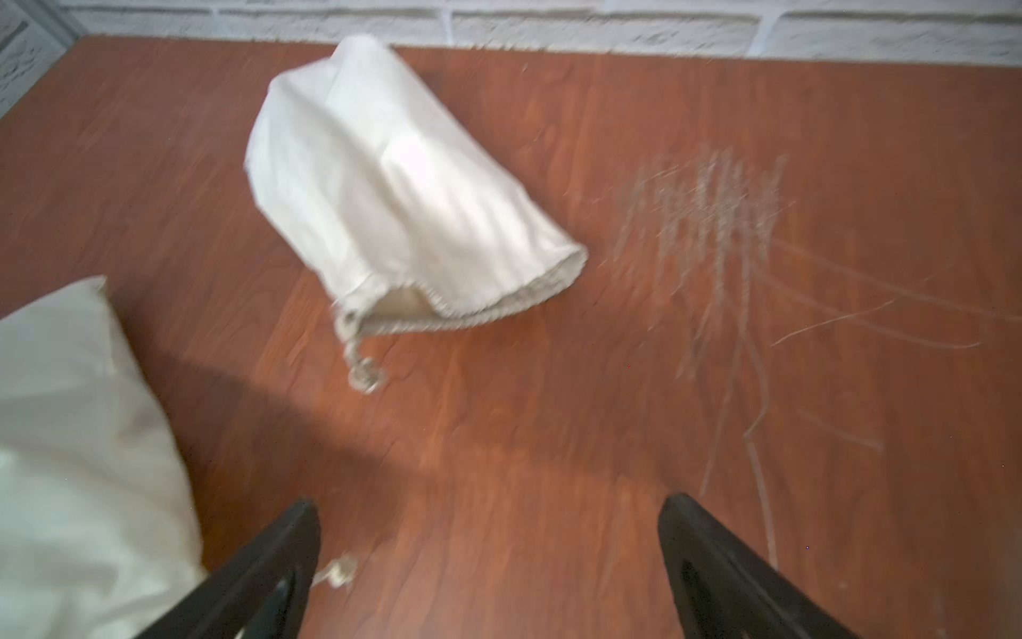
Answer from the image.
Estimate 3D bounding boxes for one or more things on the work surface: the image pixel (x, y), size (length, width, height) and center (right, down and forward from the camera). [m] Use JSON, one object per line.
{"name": "white cloth drawstring bag", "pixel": [408, 224], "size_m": [0.252, 0.144, 0.106], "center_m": [-0.088, -0.085, 0.247]}

